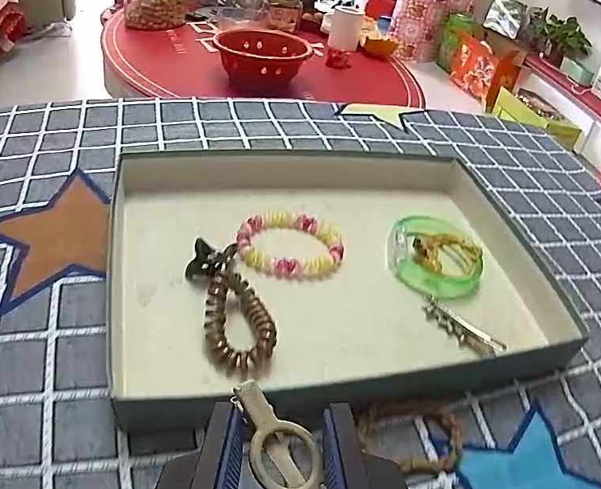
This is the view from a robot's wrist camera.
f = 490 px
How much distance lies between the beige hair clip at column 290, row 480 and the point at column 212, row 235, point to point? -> 9.4 inches.
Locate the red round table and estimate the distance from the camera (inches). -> column 172, row 56, 37.0 inches
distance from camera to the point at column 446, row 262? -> 14.2 inches.
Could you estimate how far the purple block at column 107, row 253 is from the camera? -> Not found.
